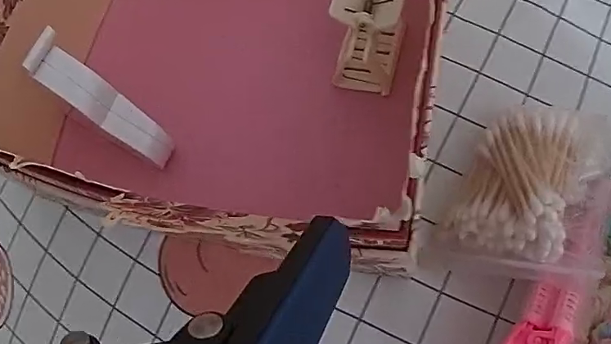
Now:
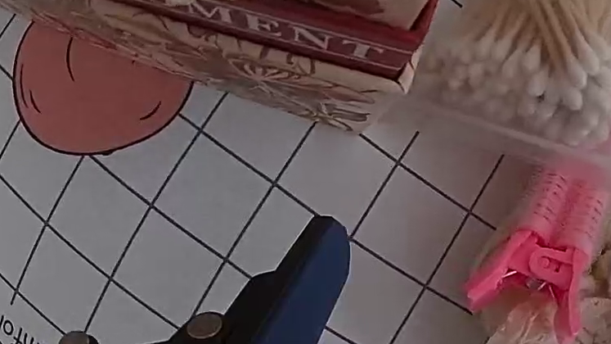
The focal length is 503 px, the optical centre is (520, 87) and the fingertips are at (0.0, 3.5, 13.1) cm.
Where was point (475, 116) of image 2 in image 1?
[481, 254]
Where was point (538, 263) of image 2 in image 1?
[533, 341]
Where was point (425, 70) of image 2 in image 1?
[443, 230]
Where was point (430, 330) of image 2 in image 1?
out of view
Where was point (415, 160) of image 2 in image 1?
[453, 289]
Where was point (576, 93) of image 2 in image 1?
[530, 230]
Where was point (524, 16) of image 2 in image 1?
[499, 180]
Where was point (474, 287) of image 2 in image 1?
out of view
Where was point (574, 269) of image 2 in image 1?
[556, 341]
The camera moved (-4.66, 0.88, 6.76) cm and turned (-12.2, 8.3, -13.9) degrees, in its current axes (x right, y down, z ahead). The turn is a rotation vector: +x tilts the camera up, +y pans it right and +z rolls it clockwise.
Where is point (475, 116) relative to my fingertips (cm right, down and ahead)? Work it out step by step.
Match in image 1: (481, 254)
Lens distortion: small
With the camera's turn undone = (481, 254) rotated by (12.2, -8.3, 13.9) degrees = (384, 122)
Disparity in x = 384 - 475 = -91 px
Pixels from centre = 384 - 520 = -136 px
Depth = (focal length * move right - pixels from centre * move ahead) / disparity = (503 * (-4.66) - (-136) * 6.76) / (-91) = (-2343.98 - (-919.36)) / (-91) = -1424.62 / (-91) = 15.7 cm
Right of the camera = (x - centre x) * depth / focal length = (475 - 520) * 15.7 / 503 = -1.4 cm
Down from the camera = (y - centre y) * depth / focal length = (116 - 87) * 15.7 / 503 = 0.9 cm
Offset = (right, down, depth) - fingertips = (-1.4, 0.9, 15.7) - (0.0, 3.5, 13.1) = (-1.4, -2.6, 2.6) cm
Would closing now pinch that exact spot? no
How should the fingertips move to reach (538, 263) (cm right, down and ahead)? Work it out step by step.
Match in image 1: (533, 341)
Lens distortion: noticeable, but triangulation still works here
With the camera's turn undone = (533, 341) rotated by (12.2, -8.3, 13.9) degrees = (417, 209)
Disparity in x = 417 - 538 = -121 px
Pixels from centre = 417 - 520 = -103 px
Depth = (focal length * move right - pixels from centre * move ahead) / disparity = (503 * (-4.66) - (-103) * 6.76) / (-121) = (-2343.98 - (-696.28)) / (-121) = -1647.7 / (-121) = 13.6 cm
Right of the camera ~ 0.5 cm
Down from the camera ~ 5.0 cm
Offset = (right, down, depth) - fingertips = (0.5, 5.0, 13.6) - (0.0, 3.5, 13.1) = (0.5, 1.5, 0.5) cm
Would closing now pinch that exact spot? maybe
